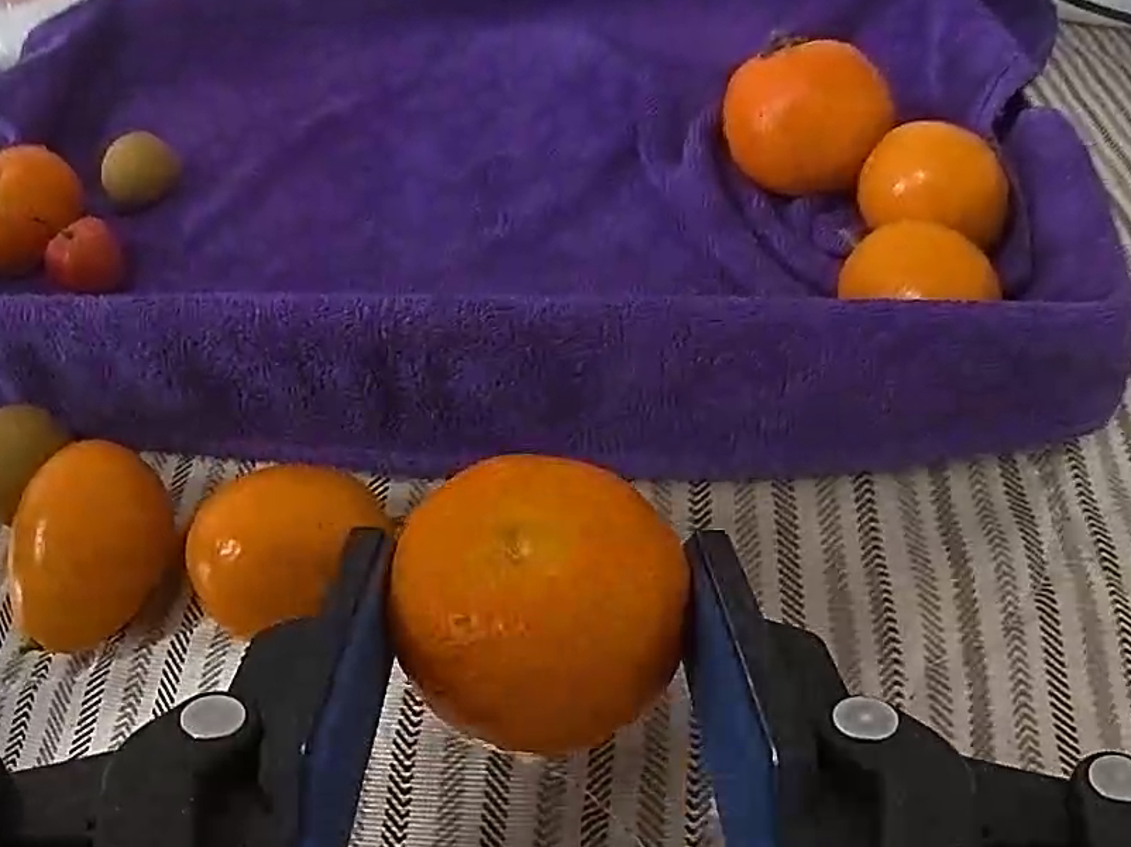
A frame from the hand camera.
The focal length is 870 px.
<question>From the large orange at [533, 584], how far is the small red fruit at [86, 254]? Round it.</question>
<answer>7 in</answer>
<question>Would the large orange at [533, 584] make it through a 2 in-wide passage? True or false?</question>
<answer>True</answer>
